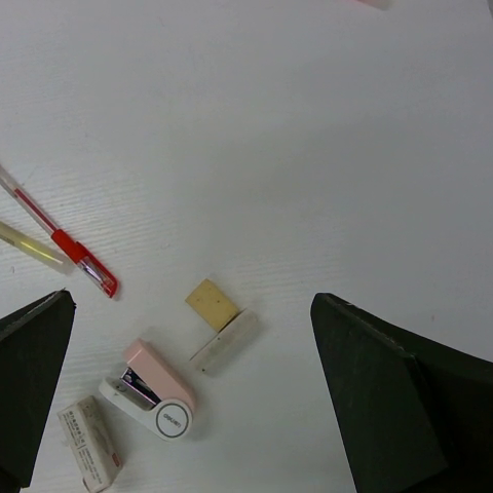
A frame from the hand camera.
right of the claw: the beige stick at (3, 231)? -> no
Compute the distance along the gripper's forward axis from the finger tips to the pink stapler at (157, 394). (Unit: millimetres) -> The pink stapler at (157, 394): 15 millimetres.
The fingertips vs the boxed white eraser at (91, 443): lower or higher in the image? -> The fingertips are higher in the image.
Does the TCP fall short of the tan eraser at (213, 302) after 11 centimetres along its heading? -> no
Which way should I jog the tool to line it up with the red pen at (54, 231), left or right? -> Left, that's it.
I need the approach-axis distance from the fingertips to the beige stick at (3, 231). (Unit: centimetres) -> Still 12.2 centimetres.
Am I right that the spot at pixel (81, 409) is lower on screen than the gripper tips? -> Yes.
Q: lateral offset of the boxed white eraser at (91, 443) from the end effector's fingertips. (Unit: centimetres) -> 6.1 centimetres to the left to line up with the boxed white eraser at (91, 443).
